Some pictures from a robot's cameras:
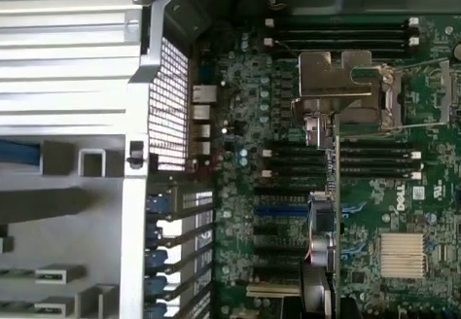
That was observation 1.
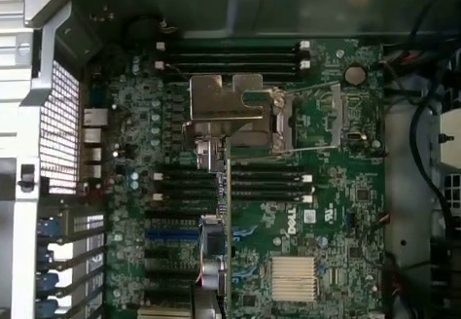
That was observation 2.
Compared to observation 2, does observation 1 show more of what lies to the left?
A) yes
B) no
A) yes
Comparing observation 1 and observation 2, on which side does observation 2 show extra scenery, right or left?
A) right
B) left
A) right
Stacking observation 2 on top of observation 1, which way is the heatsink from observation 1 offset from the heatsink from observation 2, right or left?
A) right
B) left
A) right
